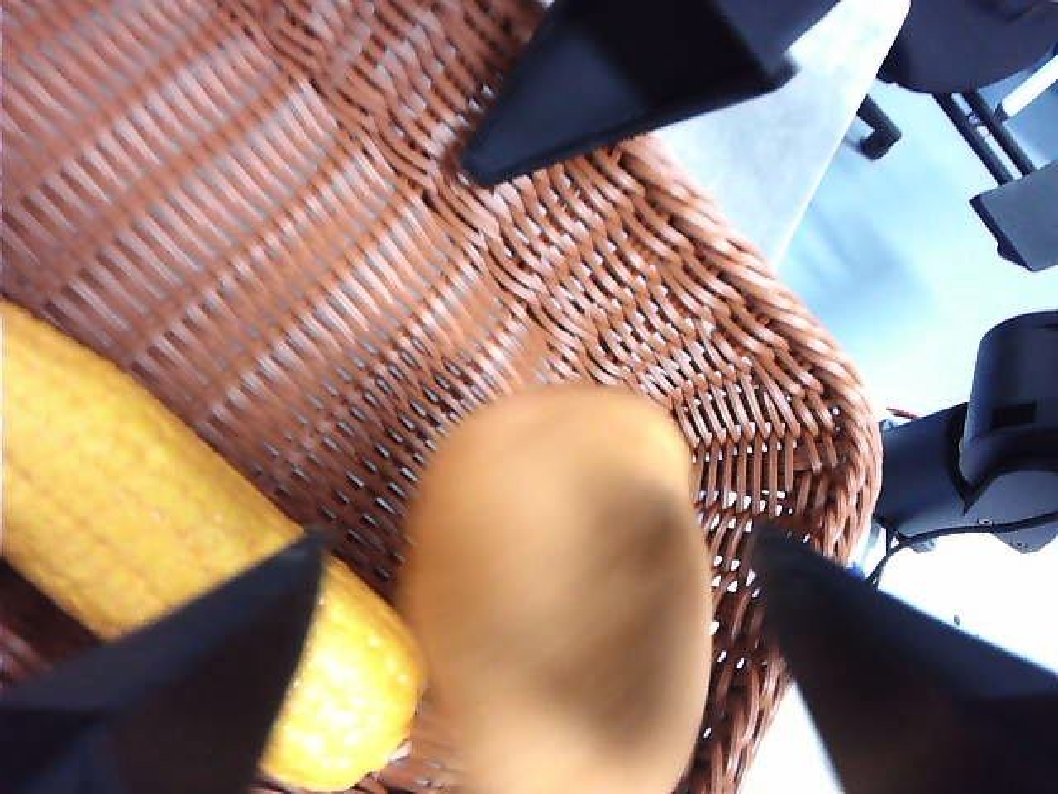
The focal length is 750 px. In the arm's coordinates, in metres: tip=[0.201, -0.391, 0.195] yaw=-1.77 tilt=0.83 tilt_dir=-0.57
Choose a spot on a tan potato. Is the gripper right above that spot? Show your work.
Tan potato: at (562, 594)
Spot straight below the gripper: (461, 591)
Error right in the image ≈ 0.020 m
Error up in the image ≈ -0.002 m
Image right, in the arm's axes = (cos(yaw), sin(yaw)) = (cos(-1.77), sin(-1.77)) = (-0.198, -0.980)
Image up, in the arm's axes = (-sin(yaw), cos(yaw)) = (0.980, -0.198)
Move = error right * image right + error up * image up = 0.020 * (-0.198, -0.980) + (-0.002) * (0.980, -0.198) = (-0.006, -0.019) m
New position = tip + move = (0.201, -0.391) + (-0.006, -0.019) = (0.195, -0.410) m
Length of the move = sqrt((-0.006)^2 + (-0.019)^2) = 0.01992 m
Lined up (within 0.02 m)? 0.01992 < 0.02, so yes
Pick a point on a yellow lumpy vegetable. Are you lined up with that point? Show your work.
Yellow lumpy vegetable: at (147, 513)
Spot straight below the gripper: (461, 591)
Error right in the image ≈ -0.071 m
Error up in the image ≈ 0.016 m
Image right, in the arm's axes = (cos(yaw), sin(yaw)) = (cos(-1.77), sin(-1.77)) = (-0.198, -0.980)
Image up, in the arm's axes = (-sin(yaw), cos(yaw)) = (0.980, -0.198)
Move = error right * image right + error up * image up = -0.071 * (-0.198, -0.980) + 0.016 * (0.980, -0.198) = (0.030, 0.066) m
New position = tip + move = (0.201, -0.391) + (0.030, 0.066) = (0.231, -0.325) m
Length of the move = sqrt(0.030^2 + 0.066^2) = 0.072 m
Lined up (within 0.02 m)? 0.072 >= 0.02, so no
